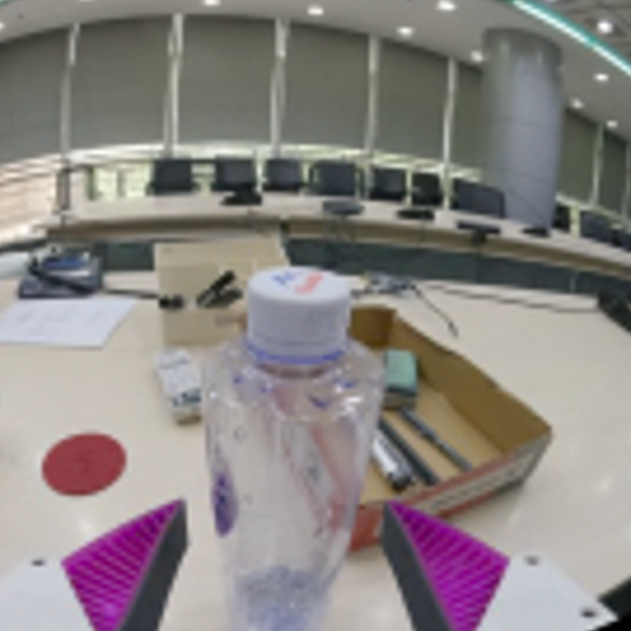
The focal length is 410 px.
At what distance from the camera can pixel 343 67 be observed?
4.94 metres

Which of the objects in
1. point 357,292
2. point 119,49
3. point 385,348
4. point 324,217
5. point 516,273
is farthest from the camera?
point 119,49

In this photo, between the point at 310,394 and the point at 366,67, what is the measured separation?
241.18 inches

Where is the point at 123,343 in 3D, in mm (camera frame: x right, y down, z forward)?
(-290, 38, 572)

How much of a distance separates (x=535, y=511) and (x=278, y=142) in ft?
17.85

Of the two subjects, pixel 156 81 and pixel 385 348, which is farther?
pixel 156 81

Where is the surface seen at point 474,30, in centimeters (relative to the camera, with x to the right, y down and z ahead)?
(202.5, -359.0, 379.6)

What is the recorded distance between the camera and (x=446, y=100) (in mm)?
5545

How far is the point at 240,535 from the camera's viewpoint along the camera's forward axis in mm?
139

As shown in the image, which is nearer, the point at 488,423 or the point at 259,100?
the point at 488,423

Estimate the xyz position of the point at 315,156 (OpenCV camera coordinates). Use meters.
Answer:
(0.025, -2.198, 5.342)

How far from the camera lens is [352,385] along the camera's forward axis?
0.425ft

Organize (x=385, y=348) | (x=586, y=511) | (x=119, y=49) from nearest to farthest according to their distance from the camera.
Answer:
(x=586, y=511) → (x=385, y=348) → (x=119, y=49)

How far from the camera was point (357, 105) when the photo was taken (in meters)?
5.22

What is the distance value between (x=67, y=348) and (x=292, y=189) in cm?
480.3

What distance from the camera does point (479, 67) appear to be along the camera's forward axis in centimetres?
546.6

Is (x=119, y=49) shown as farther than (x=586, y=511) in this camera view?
Yes

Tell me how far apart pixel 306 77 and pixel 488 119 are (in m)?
2.43

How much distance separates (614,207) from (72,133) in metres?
10.22

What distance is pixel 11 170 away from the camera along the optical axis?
3.93m

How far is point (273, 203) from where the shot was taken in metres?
2.22

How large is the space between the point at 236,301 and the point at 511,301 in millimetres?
716

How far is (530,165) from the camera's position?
385.3 centimetres
